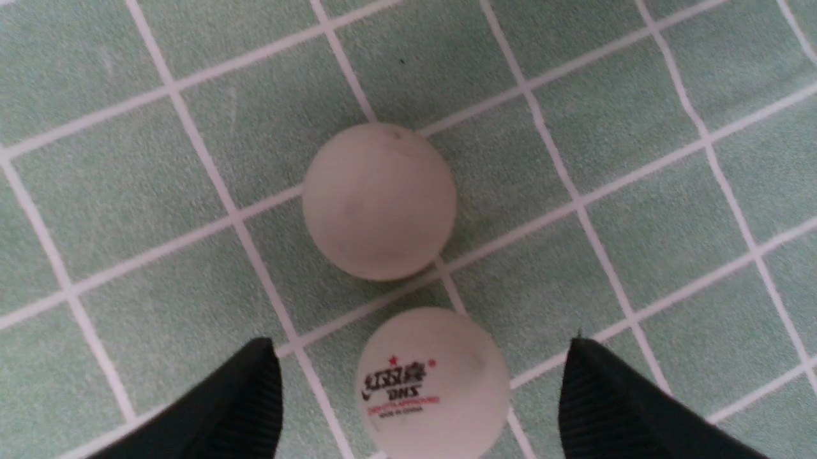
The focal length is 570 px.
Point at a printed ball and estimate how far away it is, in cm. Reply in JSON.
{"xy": [433, 383], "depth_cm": 13.3}
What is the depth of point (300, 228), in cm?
17.1
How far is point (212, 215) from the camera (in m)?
0.168
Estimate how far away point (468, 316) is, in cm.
17.6
